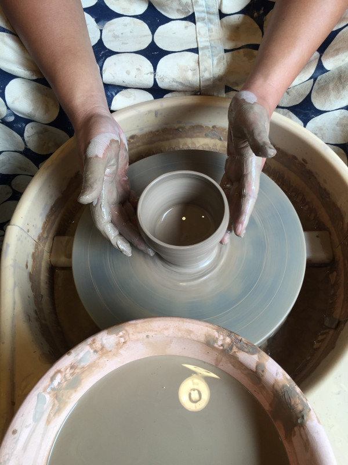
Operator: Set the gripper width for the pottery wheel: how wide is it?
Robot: 0.292 meters
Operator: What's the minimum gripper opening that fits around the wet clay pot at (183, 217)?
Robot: 0.114 meters
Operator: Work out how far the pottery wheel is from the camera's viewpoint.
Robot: 0.511 meters
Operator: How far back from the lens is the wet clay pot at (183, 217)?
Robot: 0.549 meters
